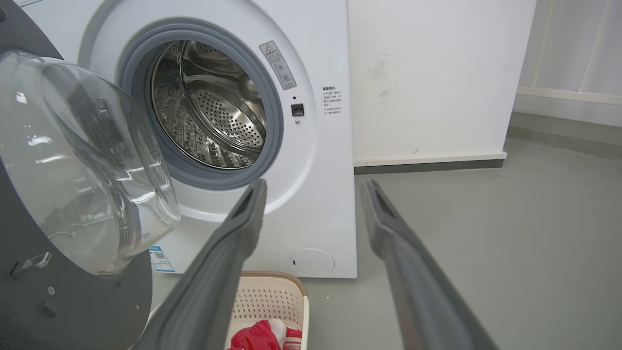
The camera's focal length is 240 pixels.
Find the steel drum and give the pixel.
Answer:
(219,112)
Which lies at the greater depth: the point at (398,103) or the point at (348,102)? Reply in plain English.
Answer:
In terms of distance to the camera, between the point at (398,103) and the point at (348,102) the larger belongs to the point at (398,103).
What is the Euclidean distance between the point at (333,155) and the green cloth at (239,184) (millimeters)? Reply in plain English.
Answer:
I'd need a view that shows the green cloth, and this one doesn't.
